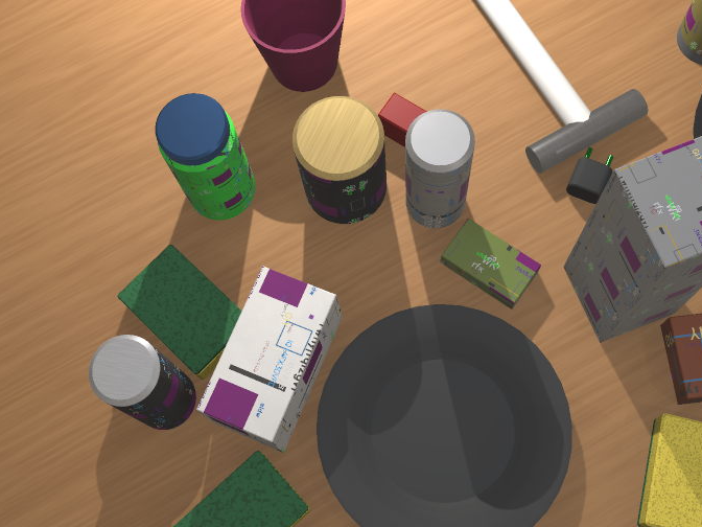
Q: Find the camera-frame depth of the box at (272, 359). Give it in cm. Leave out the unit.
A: 74.4
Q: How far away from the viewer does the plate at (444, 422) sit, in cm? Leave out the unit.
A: 79.2
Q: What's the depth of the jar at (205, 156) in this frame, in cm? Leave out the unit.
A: 73.4
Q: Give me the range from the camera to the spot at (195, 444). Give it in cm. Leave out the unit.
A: 80.1
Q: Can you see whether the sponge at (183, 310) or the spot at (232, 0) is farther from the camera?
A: spot at (232, 0)
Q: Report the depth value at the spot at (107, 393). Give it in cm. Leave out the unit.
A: 68.2
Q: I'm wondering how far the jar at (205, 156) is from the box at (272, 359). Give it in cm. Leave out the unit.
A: 16.6
